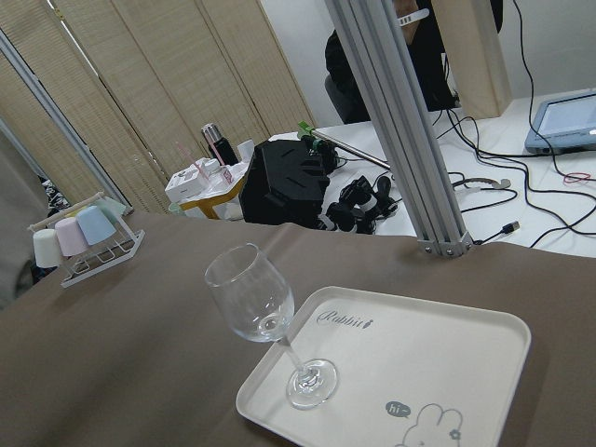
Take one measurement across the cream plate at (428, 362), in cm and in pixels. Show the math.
True size ≈ 31.1 cm
Edges: (262, 358), (514, 395)
Size in the image = sqrt((514 - 262)^2 + (395 - 358)^2) = 255 px
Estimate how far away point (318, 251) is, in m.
0.763
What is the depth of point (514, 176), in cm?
86.6
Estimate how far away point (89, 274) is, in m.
1.160
